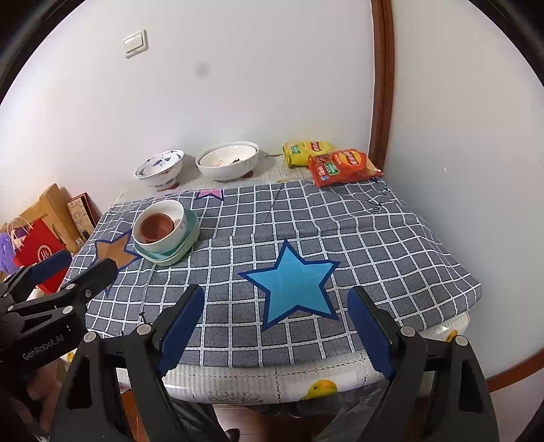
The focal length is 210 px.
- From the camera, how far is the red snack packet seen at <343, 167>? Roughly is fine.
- approx. 52 cm
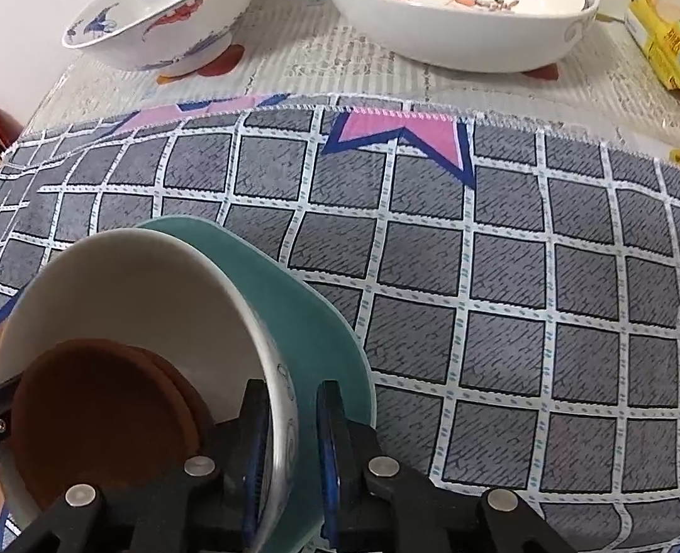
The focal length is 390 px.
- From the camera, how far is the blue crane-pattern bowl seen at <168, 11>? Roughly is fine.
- approx. 19 cm
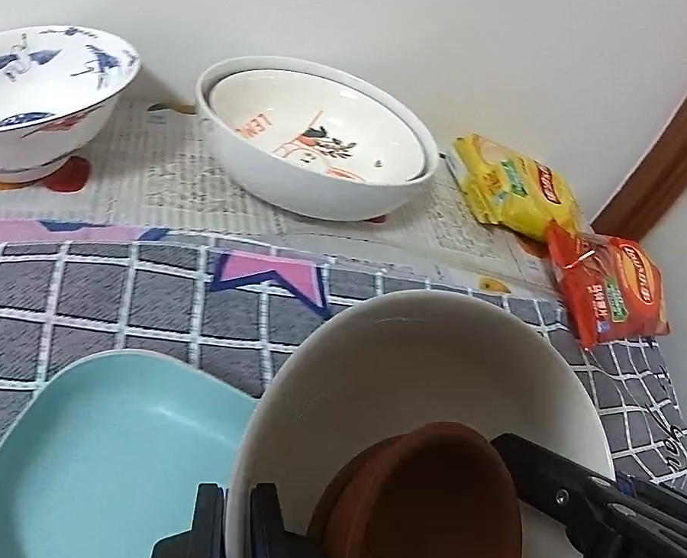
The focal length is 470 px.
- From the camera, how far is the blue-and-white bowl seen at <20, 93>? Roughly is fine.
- approx. 32 cm
